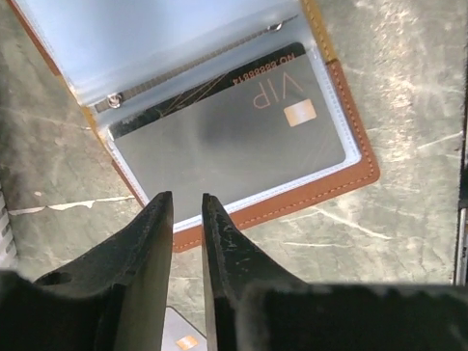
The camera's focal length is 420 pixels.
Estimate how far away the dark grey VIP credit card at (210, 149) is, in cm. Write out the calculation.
True span ~ 8.5 cm
Endpoints: (138, 182), (323, 100)
Span in pixels = sqrt((323 - 138)**2 + (182 - 100)**2) = 202 px
Depth = focal length * true span / span in pixels = 420 * 8.5 / 202 = 17.7 cm
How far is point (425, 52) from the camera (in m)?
0.161
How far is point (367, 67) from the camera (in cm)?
16.5
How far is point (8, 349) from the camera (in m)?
0.035
